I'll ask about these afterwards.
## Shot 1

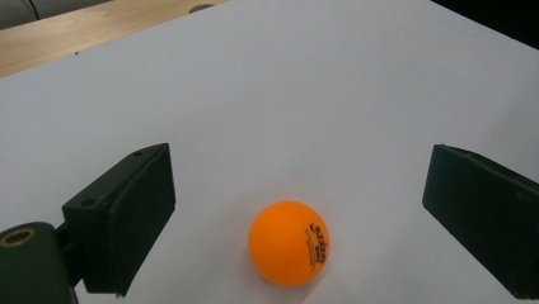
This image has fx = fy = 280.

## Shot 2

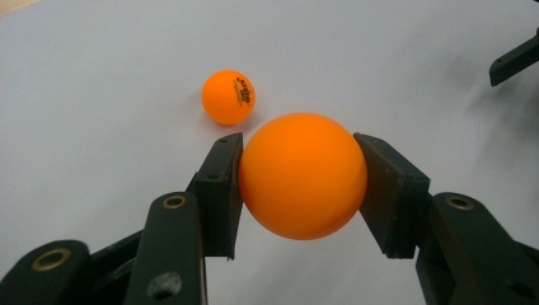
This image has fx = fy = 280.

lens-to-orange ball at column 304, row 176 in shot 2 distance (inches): 3.1
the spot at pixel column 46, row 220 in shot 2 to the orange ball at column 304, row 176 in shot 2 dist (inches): 7.2
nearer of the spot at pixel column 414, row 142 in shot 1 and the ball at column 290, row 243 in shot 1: ball at column 290, row 243 in shot 1
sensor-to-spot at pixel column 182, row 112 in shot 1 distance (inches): 8.0
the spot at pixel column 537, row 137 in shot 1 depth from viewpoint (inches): 9.2
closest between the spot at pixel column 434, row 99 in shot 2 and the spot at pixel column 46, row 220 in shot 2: spot at pixel column 46, row 220 in shot 2
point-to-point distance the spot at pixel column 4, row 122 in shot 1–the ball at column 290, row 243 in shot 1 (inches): 8.0
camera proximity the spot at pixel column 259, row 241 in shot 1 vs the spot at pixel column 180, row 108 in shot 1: spot at pixel column 259, row 241 in shot 1
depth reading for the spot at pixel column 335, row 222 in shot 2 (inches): 3.2
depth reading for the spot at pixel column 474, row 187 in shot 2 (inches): 8.4
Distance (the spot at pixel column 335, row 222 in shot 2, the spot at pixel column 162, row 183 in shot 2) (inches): 5.7
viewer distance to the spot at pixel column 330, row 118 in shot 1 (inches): 8.5
